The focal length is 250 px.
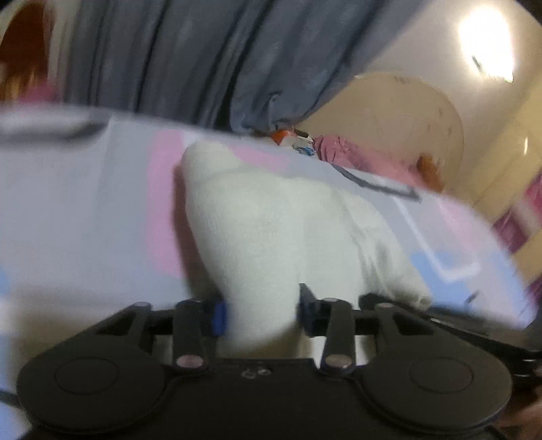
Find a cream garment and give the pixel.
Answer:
(271, 230)

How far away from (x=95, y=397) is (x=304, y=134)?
1.337 meters

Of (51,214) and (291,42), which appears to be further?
(291,42)

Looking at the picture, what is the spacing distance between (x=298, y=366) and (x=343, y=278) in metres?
0.127

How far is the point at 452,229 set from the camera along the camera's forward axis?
0.440 metres

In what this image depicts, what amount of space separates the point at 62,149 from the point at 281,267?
0.213 m

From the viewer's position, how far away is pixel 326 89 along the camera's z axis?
3.228ft

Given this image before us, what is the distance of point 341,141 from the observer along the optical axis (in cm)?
131.8

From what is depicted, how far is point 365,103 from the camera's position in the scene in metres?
1.177

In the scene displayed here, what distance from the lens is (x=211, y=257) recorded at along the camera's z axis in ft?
0.448

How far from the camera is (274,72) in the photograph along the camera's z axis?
0.906 metres

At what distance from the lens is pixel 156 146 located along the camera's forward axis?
0.218 m

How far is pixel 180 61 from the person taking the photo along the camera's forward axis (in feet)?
2.662

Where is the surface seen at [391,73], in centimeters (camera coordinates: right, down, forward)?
(68.6, -85.0, 104.7)

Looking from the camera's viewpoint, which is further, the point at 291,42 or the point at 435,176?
the point at 435,176

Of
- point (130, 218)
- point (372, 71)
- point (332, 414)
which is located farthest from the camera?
point (372, 71)

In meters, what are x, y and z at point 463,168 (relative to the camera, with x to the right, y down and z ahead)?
(1.918, -0.593, 1.819)

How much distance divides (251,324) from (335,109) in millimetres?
1303
